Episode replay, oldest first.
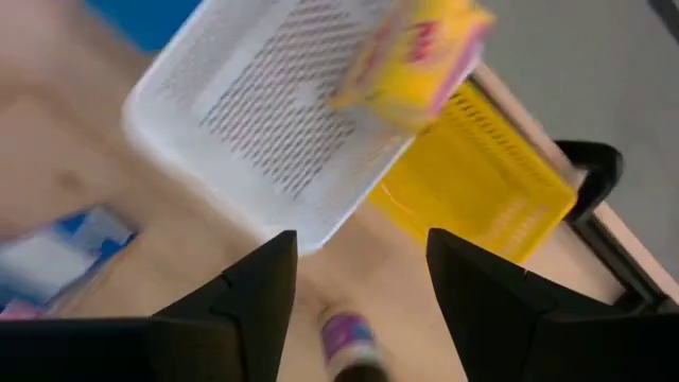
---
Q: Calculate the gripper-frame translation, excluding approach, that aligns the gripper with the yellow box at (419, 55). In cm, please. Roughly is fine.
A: The offset is 3 cm right and 6 cm up.
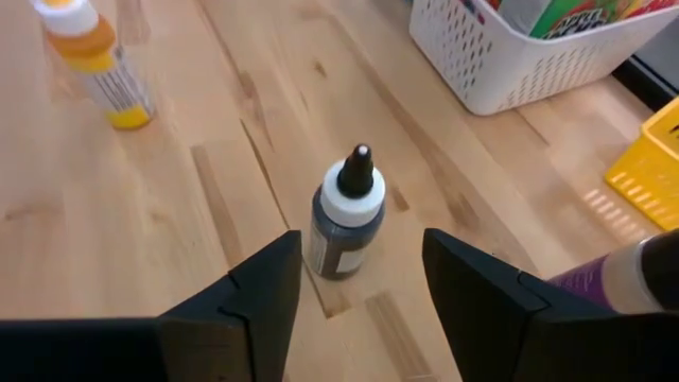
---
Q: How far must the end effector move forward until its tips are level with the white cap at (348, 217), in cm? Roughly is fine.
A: About 4 cm, forward only.
